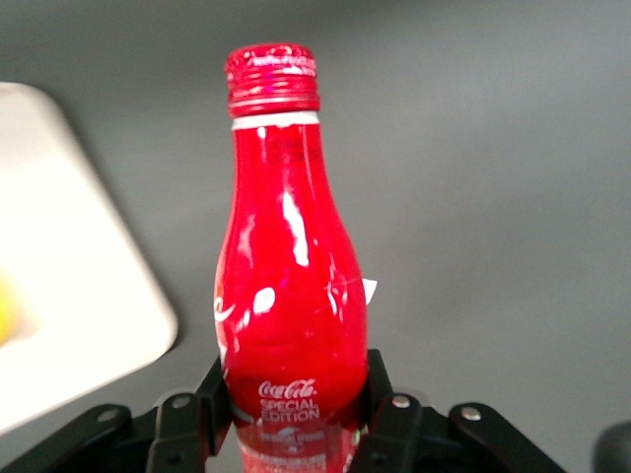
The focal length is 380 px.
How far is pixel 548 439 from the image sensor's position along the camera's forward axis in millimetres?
425

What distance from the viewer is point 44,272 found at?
35.1cm

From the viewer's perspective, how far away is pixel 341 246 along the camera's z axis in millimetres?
119

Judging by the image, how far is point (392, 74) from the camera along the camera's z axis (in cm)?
34.9

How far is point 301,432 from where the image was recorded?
118 millimetres

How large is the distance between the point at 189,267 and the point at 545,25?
406 millimetres

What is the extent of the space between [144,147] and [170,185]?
4.1 centimetres

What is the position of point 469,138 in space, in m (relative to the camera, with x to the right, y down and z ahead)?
(0.144, -0.095, 0.364)

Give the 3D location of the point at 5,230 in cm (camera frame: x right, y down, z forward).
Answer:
(-28.7, -0.6, 34.3)

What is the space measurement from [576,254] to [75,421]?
0.442 metres

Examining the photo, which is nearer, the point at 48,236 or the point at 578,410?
the point at 48,236

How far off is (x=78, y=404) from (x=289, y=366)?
0.377 meters

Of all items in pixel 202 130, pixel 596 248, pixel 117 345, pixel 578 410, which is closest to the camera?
pixel 202 130

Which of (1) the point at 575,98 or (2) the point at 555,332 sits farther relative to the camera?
(2) the point at 555,332

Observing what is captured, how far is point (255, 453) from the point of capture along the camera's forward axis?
123mm

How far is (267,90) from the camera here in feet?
0.351

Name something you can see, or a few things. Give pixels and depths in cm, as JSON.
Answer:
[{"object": "bottle", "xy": [292, 286], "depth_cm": 11.0}]

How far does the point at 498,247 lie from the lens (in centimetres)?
38.4
